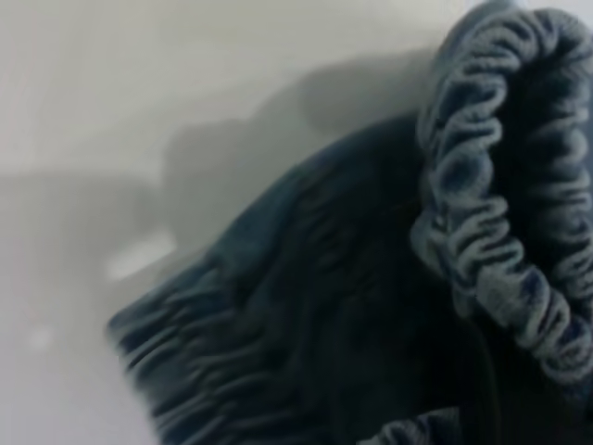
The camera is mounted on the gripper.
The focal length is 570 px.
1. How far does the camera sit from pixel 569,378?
about 101 mm
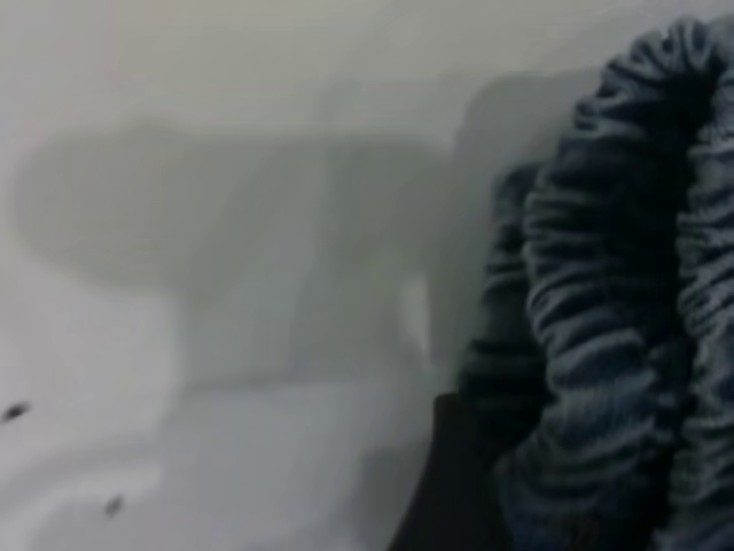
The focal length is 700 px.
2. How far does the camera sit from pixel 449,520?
about 87 mm
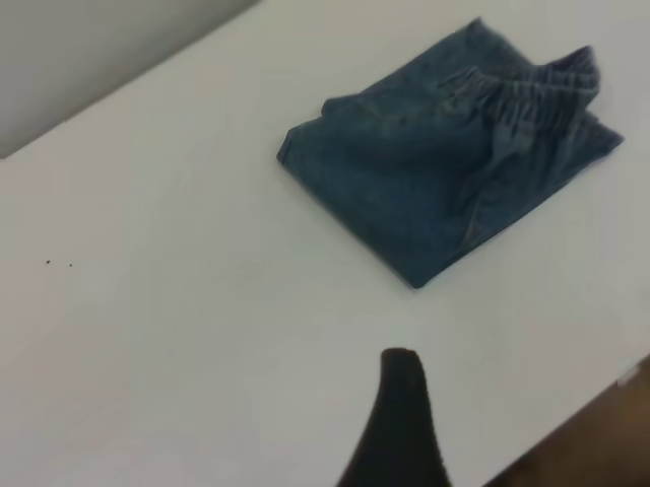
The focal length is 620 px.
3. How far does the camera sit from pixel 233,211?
about 652 mm
